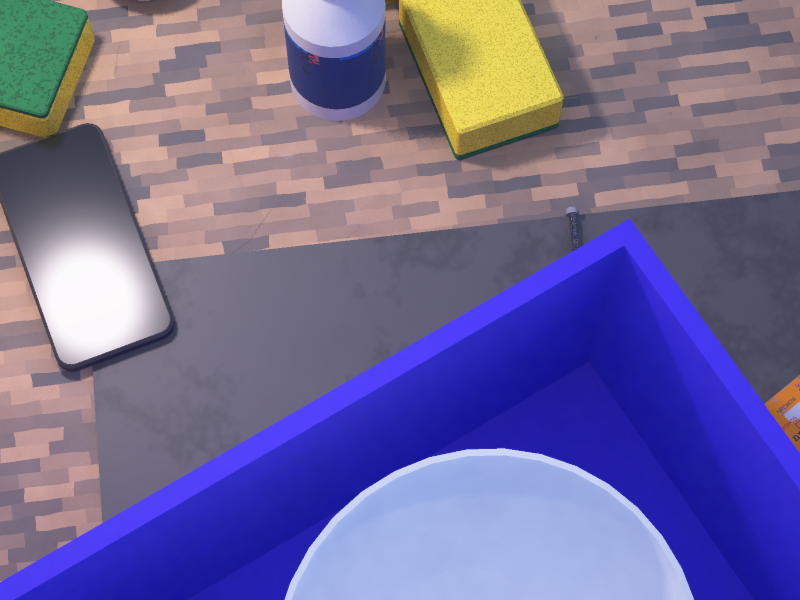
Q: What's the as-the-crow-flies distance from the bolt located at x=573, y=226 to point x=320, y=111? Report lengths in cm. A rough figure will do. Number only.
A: 17
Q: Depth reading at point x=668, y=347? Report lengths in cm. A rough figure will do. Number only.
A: 88
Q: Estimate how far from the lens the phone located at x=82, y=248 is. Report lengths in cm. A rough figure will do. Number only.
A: 104
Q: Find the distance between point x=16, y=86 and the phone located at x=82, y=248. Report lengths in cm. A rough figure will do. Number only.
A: 10
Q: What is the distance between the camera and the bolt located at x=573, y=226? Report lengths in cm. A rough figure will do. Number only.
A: 105
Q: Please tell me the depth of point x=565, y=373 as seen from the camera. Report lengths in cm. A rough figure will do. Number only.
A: 101
